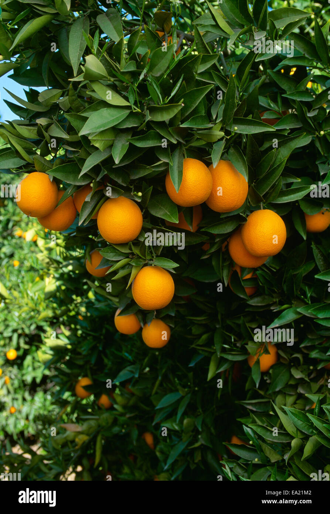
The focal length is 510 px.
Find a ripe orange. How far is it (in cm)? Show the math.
Pixel: (227, 188)
Edges: (226, 161), (227, 212)
Size in pixels = sqrt((227 - 226)^2 + (212 - 161)^2) = 51 px
True size ≈ 8.1 cm
Distance from the camera = focal length * true size / size in pixels = 510 * 8.1 / 51 = 81.0 cm
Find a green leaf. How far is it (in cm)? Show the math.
Pixel: (77, 41)
Edges: (74, 75), (81, 16)
Size in pixels = sqrt((81 - 74)^2 + (75 - 16)^2) = 59 px
True size ≈ 9.3 cm
Distance from the camera = focal length * true size / size in pixels = 510 * 9.3 / 59 = 80.4 cm
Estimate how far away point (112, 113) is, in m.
0.732
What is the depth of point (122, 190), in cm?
82.2
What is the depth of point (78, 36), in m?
0.797
